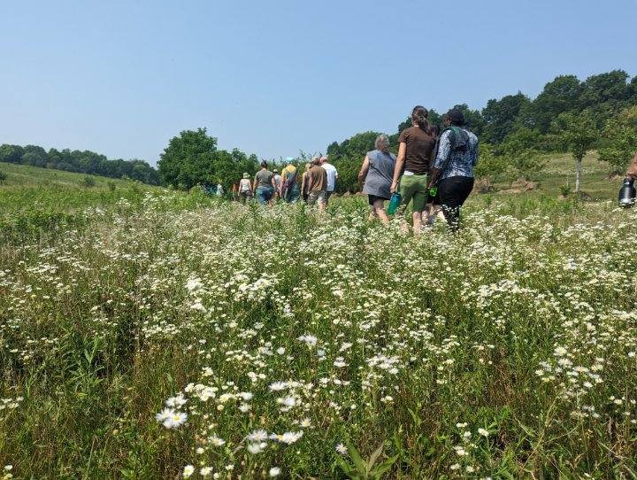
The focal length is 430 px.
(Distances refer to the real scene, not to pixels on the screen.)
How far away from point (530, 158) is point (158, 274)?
4803 cm

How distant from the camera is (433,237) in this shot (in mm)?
5863

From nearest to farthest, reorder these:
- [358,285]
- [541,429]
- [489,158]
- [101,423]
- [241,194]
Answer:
[541,429], [101,423], [358,285], [241,194], [489,158]

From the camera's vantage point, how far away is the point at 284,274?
4.85m

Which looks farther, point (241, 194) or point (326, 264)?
point (241, 194)

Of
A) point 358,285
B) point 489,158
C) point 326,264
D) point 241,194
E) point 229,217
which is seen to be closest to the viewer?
point 358,285

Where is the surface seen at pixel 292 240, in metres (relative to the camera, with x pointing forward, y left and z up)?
(6.15, 0.37, -0.01)

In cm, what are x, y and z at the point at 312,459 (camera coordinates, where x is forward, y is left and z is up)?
(208, 3, -105)

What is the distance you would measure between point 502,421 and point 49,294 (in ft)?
13.2

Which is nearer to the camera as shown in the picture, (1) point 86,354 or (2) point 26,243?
(1) point 86,354

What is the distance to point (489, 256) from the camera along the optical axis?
4.96 meters

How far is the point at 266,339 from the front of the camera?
3453 millimetres

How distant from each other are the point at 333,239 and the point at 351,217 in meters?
2.27

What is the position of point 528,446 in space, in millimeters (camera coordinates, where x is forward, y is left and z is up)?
(2486, -1205, -1184)

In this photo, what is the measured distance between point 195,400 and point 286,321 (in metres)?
1.44

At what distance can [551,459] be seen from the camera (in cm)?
217

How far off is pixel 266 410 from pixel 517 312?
2287 millimetres

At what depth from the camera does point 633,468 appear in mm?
2053

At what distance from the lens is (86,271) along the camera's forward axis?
4762mm

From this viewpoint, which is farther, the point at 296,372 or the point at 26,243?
the point at 26,243

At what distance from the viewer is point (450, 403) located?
8.06 ft

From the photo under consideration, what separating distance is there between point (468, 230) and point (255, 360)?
4976 millimetres

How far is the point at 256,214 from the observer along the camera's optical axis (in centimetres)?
904
